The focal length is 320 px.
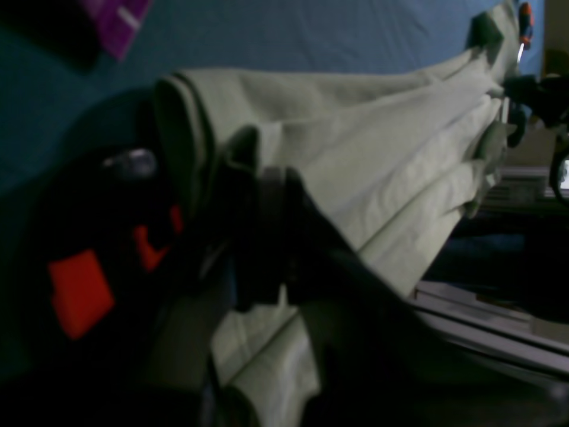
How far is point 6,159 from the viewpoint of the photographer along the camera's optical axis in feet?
0.257

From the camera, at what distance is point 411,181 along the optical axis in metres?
0.298

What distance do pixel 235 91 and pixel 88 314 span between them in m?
0.088

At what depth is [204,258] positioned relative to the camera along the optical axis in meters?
0.075

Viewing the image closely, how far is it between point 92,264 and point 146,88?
59 millimetres

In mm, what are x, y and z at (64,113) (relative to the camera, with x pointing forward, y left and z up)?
(87, 61, 28)

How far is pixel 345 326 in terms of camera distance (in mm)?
68

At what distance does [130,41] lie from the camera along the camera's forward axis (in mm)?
94

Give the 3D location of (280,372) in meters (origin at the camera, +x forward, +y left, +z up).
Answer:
(0.156, 0.002, -0.077)

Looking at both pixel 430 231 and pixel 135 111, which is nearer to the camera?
pixel 135 111

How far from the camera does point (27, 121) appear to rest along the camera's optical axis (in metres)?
0.081

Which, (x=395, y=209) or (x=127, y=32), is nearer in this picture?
(x=127, y=32)

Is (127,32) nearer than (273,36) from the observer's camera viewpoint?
Yes

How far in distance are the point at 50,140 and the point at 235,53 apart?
7.7cm

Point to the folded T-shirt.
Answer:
[357,155]

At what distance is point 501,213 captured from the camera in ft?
2.953

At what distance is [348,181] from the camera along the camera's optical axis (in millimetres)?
196

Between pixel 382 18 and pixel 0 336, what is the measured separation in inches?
10.22
